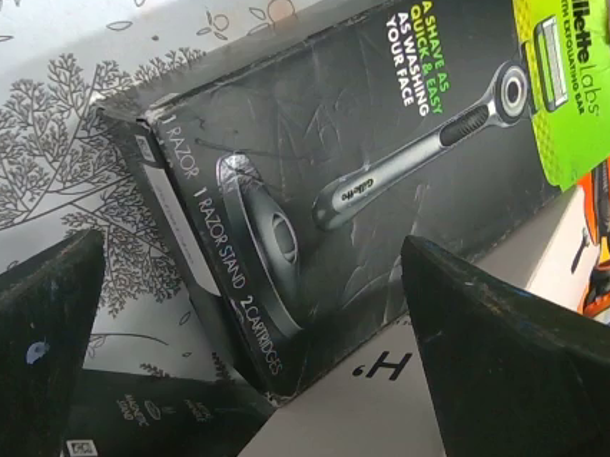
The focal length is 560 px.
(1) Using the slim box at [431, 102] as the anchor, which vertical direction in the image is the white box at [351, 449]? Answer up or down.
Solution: down
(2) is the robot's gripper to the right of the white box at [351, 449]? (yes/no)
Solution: no
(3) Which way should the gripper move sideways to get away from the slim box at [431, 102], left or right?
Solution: left
